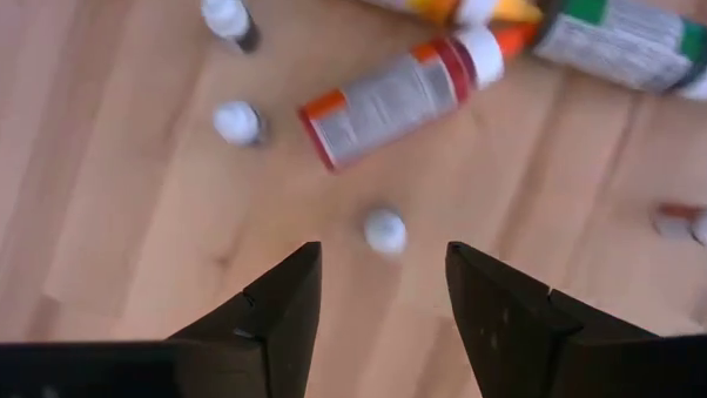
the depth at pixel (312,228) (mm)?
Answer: 203 millimeters.
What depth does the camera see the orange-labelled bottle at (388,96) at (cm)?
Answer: 16.5 centimeters.
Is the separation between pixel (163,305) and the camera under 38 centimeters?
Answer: Yep.
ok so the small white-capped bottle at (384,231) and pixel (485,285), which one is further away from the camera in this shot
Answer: The small white-capped bottle at (384,231).
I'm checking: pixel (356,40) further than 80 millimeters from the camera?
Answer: Yep.
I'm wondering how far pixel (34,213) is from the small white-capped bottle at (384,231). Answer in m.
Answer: 0.182 meters.
